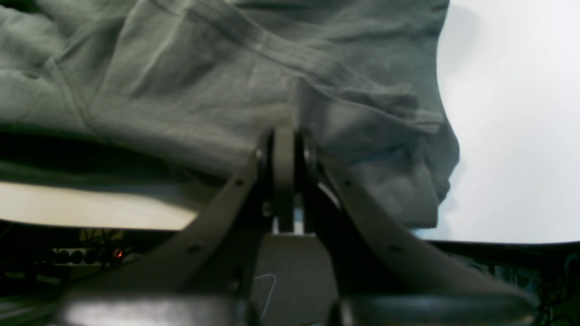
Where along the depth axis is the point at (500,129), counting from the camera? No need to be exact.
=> 19 centimetres
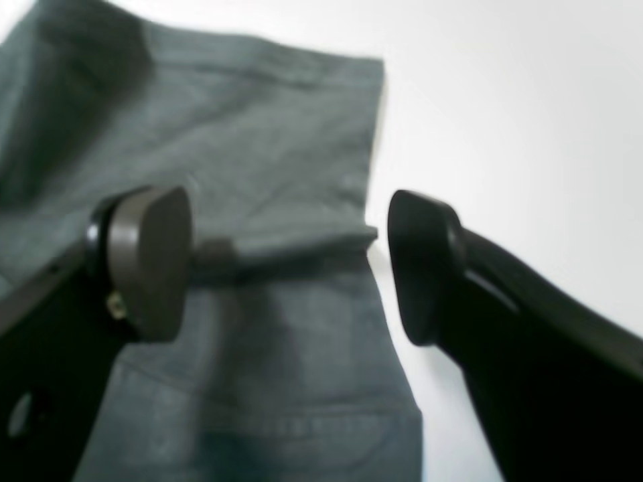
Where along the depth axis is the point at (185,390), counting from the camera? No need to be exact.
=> 12 centimetres
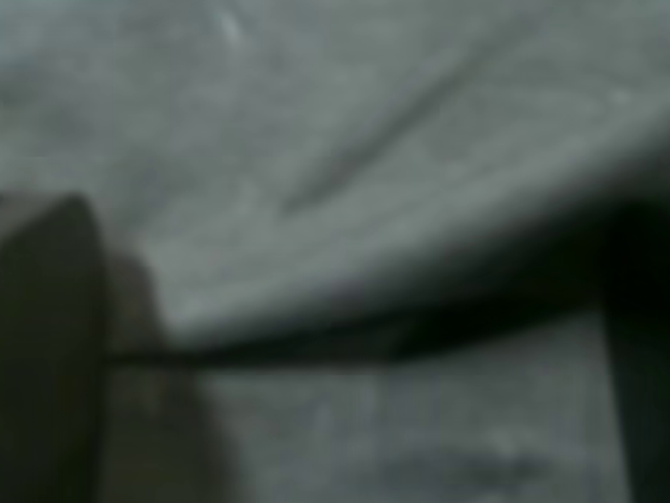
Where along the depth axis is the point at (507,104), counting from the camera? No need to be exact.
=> 11 centimetres
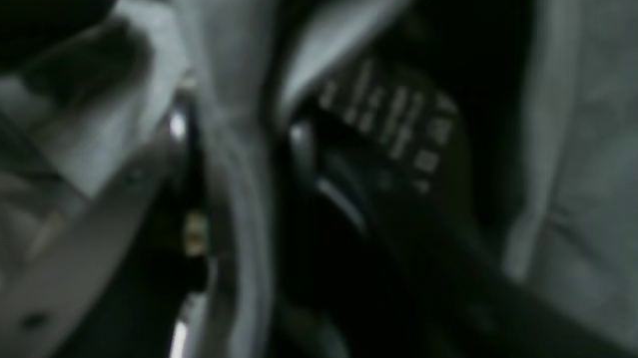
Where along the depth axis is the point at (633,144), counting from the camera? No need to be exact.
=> 16 centimetres
